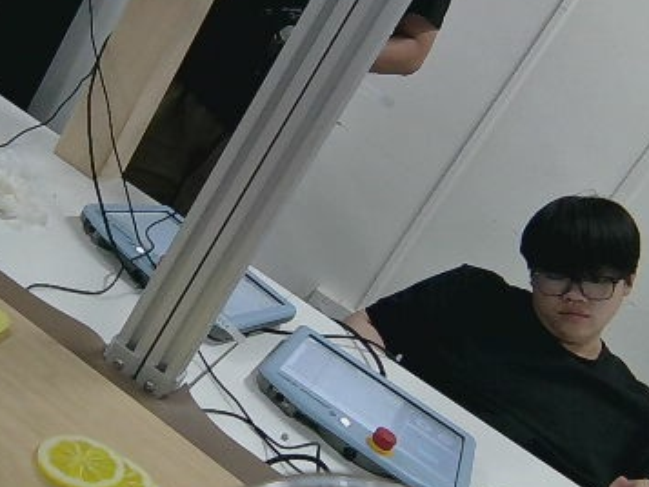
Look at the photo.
the point at (357, 62) depth from viewpoint (inches) ... 24
Euclidean the point at (244, 351)–the point at (451, 297) (inches) ... 24
dist the point at (529, 418) to the point at (357, 62) (inches) ... 41
the point at (88, 173) distance from viewpoint (inches) ... 54
farther from lens, the point at (451, 297) or the point at (244, 351) ... point at (451, 297)
depth of the point at (260, 427) (inches) ... 38
nearer item, the point at (360, 422) vs the point at (529, 418) ... point at (360, 422)
the point at (260, 427) / the point at (88, 173) distance (inches) ... 24
